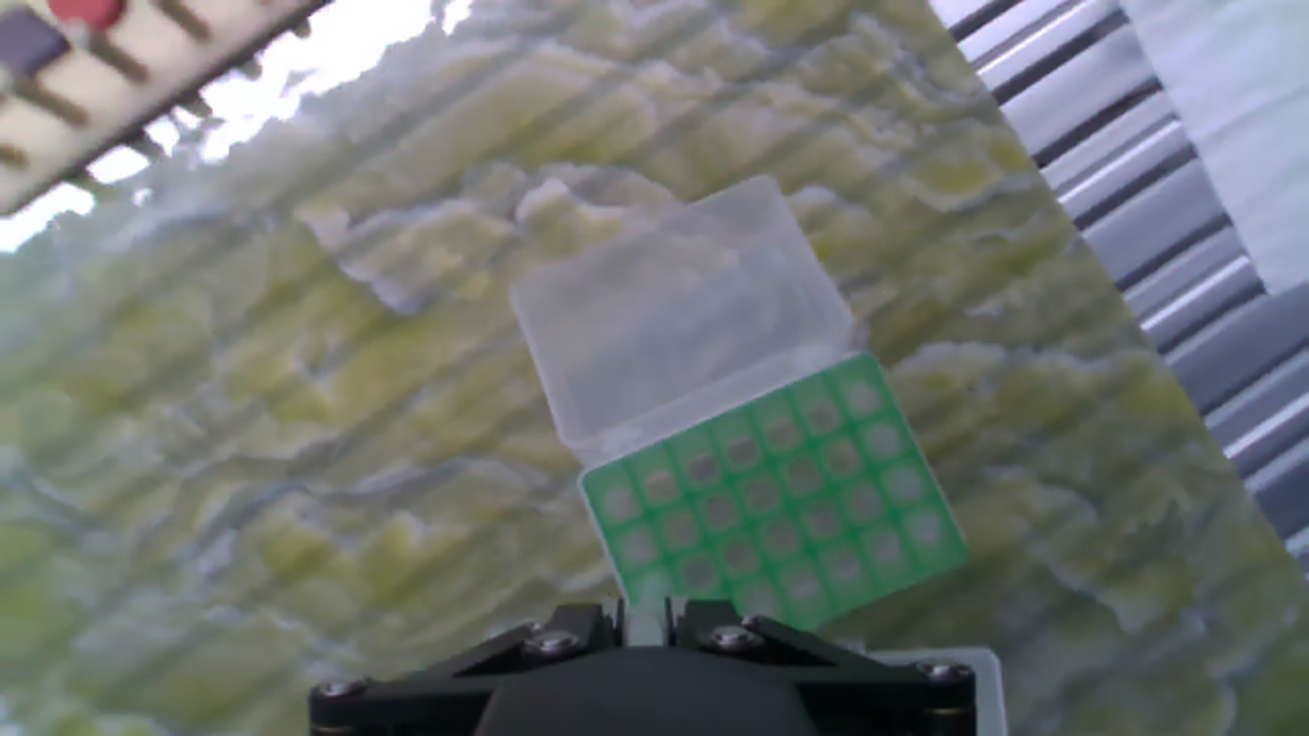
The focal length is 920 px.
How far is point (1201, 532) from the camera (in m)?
0.482
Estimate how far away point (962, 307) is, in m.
0.482
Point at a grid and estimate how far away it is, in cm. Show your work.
Position in the image: (774, 512)
Edges: (622, 584), (921, 454)
Span in pixels = √((921 - 622)² + (584 - 454)²) = 326 px
Real span ≈ 12.2 cm
Depth = focal length · real span / span in pixels = 920 · 12.2 / 326 = 34.4 cm
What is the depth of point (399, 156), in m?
0.480
